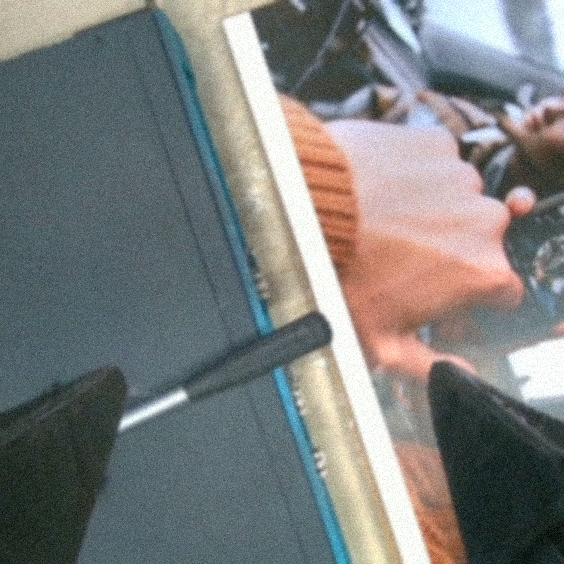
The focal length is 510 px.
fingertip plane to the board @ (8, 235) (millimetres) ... 115
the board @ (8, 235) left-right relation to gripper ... left
